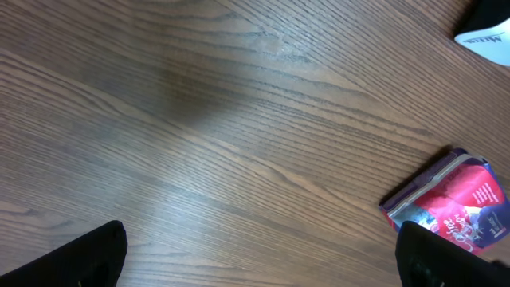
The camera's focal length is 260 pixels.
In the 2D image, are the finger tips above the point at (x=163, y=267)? yes
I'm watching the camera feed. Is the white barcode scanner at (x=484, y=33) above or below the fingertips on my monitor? above
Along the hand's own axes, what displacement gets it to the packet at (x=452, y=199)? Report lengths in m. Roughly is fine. 0.23 m right; 0.12 m down; 0.17 m forward
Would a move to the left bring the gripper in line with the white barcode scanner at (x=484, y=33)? no
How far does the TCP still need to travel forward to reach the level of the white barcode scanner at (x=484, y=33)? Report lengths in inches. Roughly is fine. 7 in
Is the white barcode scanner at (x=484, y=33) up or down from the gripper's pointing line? up
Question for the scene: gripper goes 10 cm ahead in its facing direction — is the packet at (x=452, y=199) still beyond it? yes
